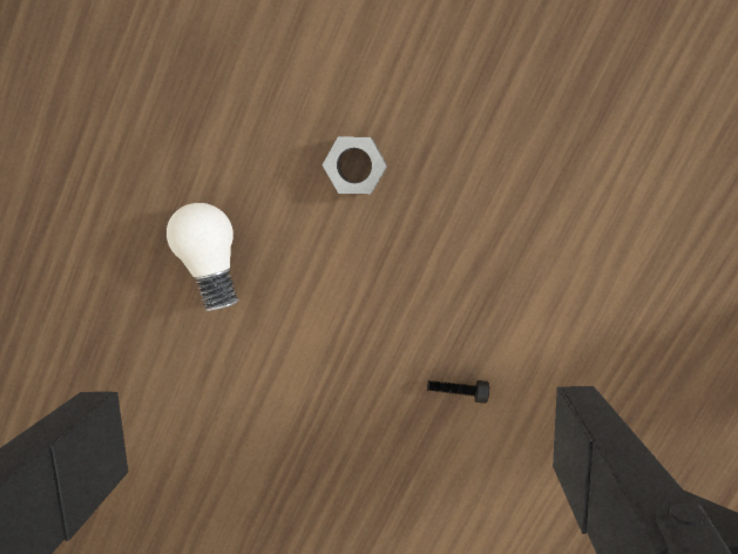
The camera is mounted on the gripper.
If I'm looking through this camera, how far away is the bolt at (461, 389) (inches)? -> About 11.3in.
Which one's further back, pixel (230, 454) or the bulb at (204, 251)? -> I think pixel (230, 454).
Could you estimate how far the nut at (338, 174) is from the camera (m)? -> Approximately 0.266m.
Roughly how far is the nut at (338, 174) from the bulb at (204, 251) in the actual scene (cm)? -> It comes to 7.0cm.
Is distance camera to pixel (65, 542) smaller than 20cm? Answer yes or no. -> no
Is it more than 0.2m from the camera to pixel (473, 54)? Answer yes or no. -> yes
